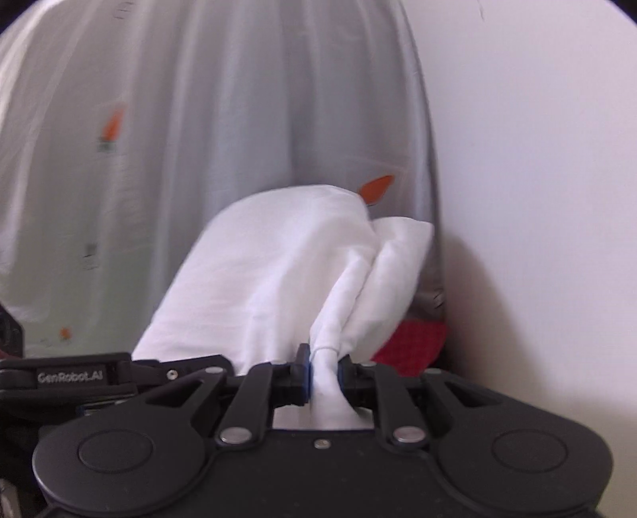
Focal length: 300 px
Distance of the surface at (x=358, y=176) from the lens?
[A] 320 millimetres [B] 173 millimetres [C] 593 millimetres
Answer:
A
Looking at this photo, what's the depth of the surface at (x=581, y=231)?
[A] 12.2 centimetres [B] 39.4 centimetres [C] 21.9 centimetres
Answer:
A
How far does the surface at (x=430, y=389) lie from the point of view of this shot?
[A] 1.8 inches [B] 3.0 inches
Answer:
B
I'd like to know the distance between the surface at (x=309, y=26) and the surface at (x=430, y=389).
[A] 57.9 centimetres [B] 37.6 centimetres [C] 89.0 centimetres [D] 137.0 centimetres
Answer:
B
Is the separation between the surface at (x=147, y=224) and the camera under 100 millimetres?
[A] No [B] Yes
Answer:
A
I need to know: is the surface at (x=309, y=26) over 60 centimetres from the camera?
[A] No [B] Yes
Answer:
A
